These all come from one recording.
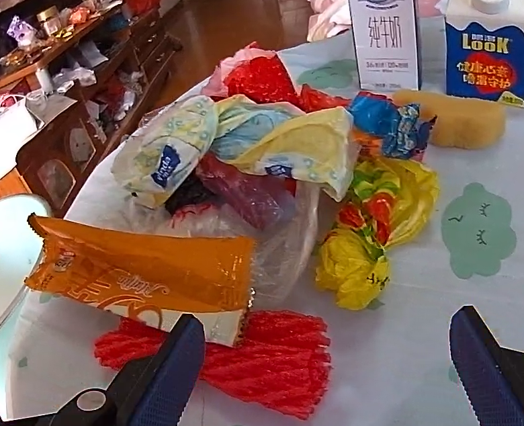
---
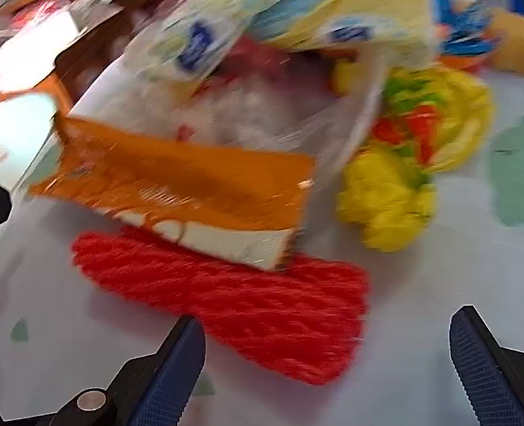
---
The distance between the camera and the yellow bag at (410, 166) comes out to 145 millimetres.
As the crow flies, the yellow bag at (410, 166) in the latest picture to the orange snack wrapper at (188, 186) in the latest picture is 86 millimetres.
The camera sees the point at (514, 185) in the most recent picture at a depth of 155 millimetres.
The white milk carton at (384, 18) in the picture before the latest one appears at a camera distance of 304 millimetres.
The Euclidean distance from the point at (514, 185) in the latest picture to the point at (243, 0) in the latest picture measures 142 millimetres.
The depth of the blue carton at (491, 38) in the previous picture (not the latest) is 268 millimetres.
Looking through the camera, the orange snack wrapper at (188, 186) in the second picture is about 164 millimetres away.
